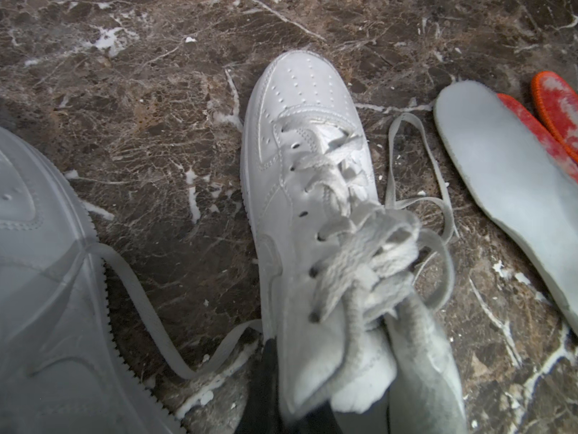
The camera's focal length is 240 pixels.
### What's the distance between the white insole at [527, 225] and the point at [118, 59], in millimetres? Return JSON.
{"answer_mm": 367}

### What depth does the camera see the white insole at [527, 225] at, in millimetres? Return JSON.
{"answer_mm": 215}

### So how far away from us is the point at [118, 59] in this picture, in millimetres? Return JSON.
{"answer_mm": 190}

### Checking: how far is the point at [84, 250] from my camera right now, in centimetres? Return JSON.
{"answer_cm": 13.1}

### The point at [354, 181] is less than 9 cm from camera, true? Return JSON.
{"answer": false}

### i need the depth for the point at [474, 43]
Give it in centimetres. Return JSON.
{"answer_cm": 28.7}

